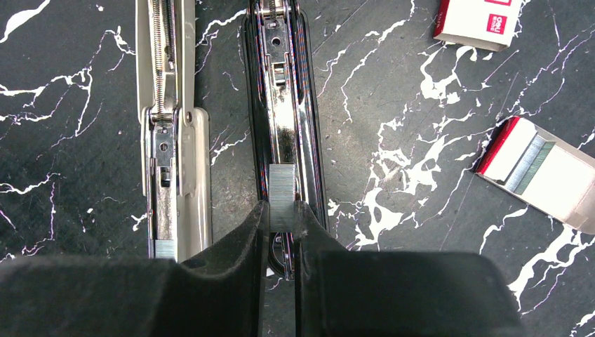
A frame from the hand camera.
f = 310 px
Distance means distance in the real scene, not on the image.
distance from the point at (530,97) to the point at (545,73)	0.016 metres
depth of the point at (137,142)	0.181 metres
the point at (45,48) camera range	0.174 metres
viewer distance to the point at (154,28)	0.150 metres
